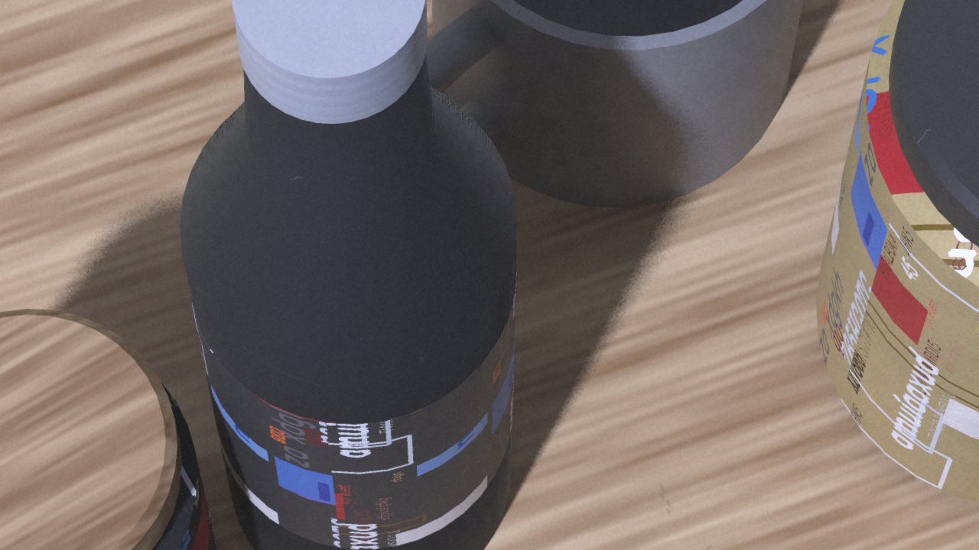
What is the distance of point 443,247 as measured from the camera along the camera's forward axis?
621 mm

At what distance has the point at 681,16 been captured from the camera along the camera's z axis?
2.658 feet

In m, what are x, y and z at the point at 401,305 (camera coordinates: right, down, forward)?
(-0.015, 0.005, 0.623)

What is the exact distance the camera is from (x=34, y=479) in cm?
66.8

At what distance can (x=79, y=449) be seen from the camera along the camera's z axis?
670 mm

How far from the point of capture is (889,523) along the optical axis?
770 millimetres

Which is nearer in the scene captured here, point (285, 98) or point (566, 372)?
point (285, 98)

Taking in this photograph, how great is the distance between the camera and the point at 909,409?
739 millimetres

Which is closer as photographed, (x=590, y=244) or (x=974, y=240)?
(x=974, y=240)

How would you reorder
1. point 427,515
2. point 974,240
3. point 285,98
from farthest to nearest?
point 427,515 > point 974,240 > point 285,98

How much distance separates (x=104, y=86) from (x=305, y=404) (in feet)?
0.586

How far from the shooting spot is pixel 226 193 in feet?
2.034

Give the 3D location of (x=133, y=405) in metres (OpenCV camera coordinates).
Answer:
(-0.066, 0.024, 0.673)

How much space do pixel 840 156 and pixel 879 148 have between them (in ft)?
0.411

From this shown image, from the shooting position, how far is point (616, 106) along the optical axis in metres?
0.748

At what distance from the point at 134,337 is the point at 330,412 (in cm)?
14.3

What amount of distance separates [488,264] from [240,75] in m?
0.187
